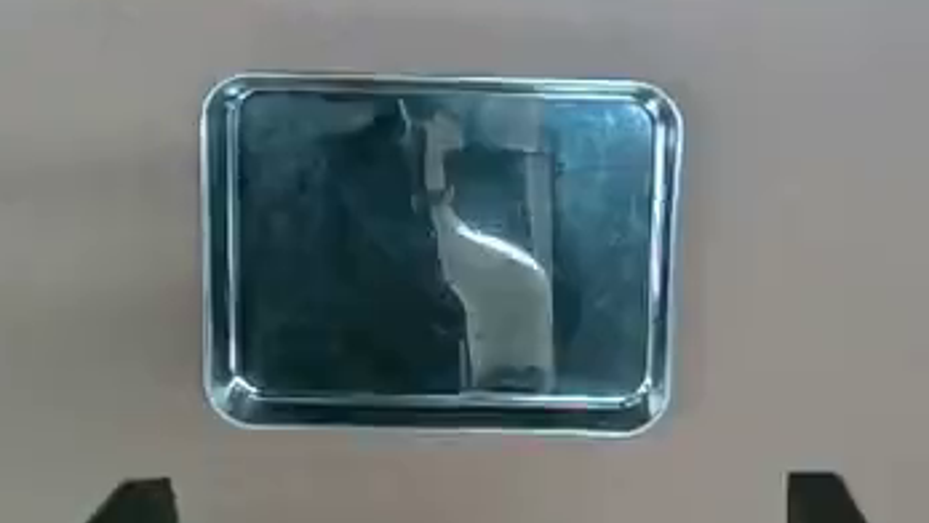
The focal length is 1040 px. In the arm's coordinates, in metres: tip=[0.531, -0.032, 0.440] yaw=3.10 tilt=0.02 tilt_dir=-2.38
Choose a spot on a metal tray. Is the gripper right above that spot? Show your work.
Metal tray: at (441, 249)
Going straight down, the gripper lands at: (527, 137)
Offset right in the image ~ -0.049 m
Offset up in the image ~ -0.063 m
Image right, in the arm's axes = (cos(yaw), sin(yaw)) = (cos(3.10), sin(3.10)) = (-0.999, 0.042)
Image up, in the arm's axes = (-sin(yaw), cos(yaw)) = (-0.042, -0.999)
Move = offset right * image right + offset up * image up = -0.049 * (-0.999, 0.042) + (-0.063) * (-0.042, -0.999) = (0.052, 0.061) m
Goal = tip + move = (0.531, -0.032) + (0.052, 0.061) = (0.583, 0.029) m
Length of the move = sqrt(0.052**2 + 0.061**2) = 0.080 m
Lined up (within 0.02 m)? 0.080 >= 0.02, so no
